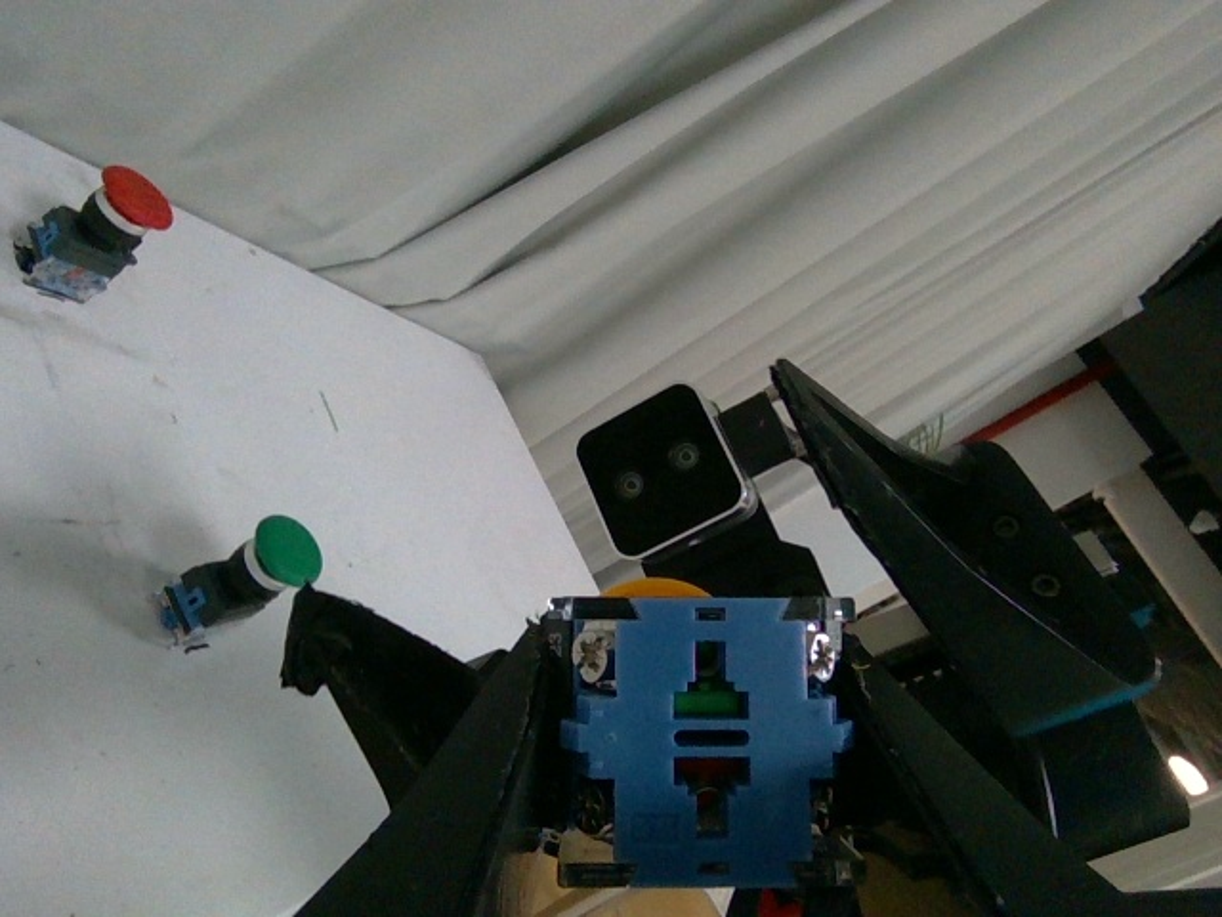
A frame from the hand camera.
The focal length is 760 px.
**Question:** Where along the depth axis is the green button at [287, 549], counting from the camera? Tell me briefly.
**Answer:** Along the camera's viewing axis, the green button at [287, 549] is 35.7 centimetres out.

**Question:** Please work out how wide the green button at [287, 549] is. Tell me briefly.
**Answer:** The green button at [287, 549] measures 3.1 centimetres across.

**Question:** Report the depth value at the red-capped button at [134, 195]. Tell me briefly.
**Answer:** The estimated depth of the red-capped button at [134, 195] from the camera is 39.5 centimetres.

